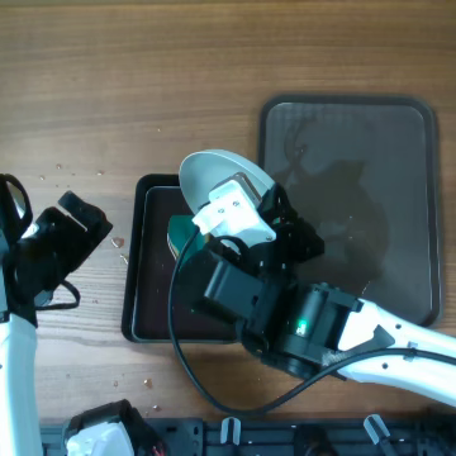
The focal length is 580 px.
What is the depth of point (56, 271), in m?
0.62
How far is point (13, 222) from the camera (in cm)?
56.1
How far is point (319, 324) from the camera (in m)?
0.50
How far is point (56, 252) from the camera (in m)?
0.63
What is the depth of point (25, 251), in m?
0.58
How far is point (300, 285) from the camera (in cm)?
52.8
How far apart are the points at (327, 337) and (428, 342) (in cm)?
8.3
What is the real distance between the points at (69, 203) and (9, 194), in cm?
10.7
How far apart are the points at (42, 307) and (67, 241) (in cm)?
10.2
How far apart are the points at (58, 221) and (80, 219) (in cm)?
2.6
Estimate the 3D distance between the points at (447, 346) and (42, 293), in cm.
45.8
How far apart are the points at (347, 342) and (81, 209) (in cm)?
36.1
